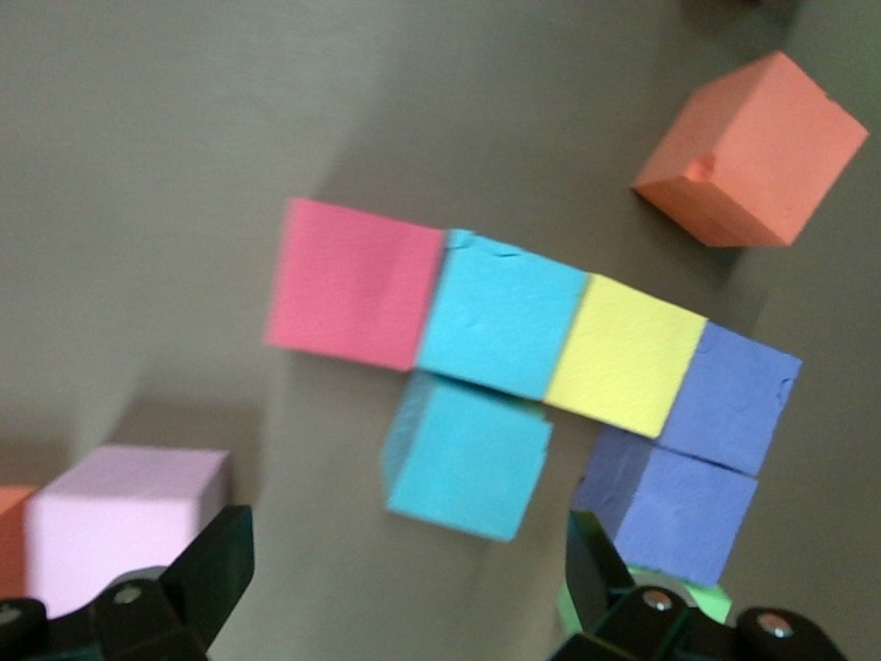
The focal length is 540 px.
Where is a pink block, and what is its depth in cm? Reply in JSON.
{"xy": [355, 271], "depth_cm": 21.2}
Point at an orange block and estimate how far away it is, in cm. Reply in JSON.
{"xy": [757, 148], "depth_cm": 23.2}
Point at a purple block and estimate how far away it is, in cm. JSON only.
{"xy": [671, 510], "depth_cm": 25.4}
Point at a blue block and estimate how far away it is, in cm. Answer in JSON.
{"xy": [505, 302], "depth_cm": 22.2}
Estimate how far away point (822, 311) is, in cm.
32.1
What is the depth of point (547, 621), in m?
0.323
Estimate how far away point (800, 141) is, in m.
0.235
